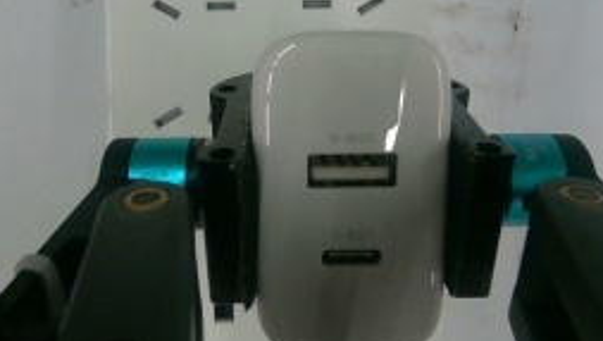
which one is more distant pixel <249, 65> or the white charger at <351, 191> pixel <249, 65>
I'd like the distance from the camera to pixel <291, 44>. about 90 mm
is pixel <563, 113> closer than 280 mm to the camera yes
